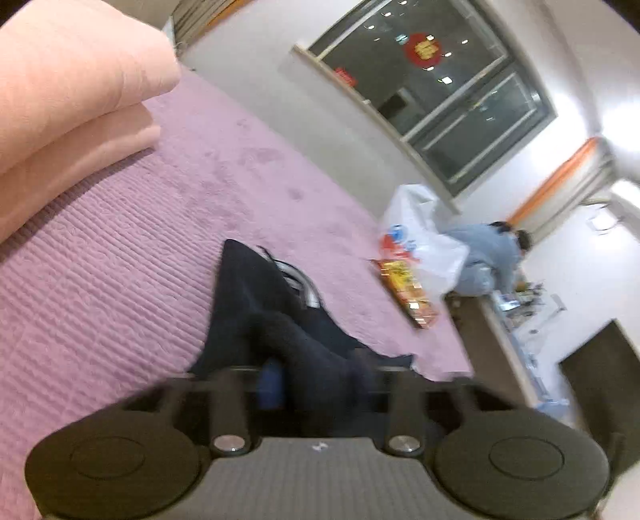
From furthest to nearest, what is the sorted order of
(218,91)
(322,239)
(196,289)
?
(218,91)
(322,239)
(196,289)

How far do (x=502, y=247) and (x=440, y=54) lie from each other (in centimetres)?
134.4

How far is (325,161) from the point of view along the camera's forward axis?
1780 millimetres

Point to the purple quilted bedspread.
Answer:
(119,255)

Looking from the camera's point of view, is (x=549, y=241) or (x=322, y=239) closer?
(x=322, y=239)

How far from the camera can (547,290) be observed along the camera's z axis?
1882 mm

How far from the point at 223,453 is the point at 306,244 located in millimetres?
607

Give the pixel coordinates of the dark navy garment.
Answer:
(255,304)

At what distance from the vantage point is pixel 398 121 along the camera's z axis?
5.707 ft

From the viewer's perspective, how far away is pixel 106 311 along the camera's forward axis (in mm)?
228

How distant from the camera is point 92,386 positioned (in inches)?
7.04

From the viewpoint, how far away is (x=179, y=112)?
59.4 centimetres

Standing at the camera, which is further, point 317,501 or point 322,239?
point 322,239

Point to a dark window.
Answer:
(436,95)

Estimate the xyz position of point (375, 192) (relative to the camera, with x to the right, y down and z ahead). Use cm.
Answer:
(37.2, -63.9, 195.4)

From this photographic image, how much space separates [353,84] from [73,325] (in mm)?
1930

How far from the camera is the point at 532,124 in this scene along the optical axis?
5.519ft

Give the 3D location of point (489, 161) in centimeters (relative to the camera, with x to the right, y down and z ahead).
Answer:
(131.9, -98.0, 192.5)

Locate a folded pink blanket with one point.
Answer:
(71, 99)

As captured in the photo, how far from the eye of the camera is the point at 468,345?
7.258ft

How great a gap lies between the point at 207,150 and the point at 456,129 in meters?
1.91
